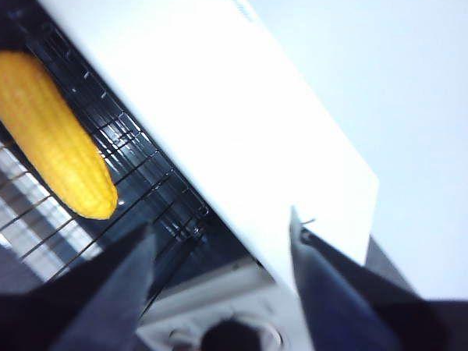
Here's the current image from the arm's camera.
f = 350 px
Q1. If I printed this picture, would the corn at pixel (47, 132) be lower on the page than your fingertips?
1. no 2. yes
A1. 1.

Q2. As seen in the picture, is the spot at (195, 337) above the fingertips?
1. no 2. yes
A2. 1.

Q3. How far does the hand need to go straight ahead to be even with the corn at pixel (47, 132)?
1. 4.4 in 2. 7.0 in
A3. 1.

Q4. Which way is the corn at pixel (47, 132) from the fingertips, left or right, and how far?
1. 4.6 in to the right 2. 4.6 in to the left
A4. 2.

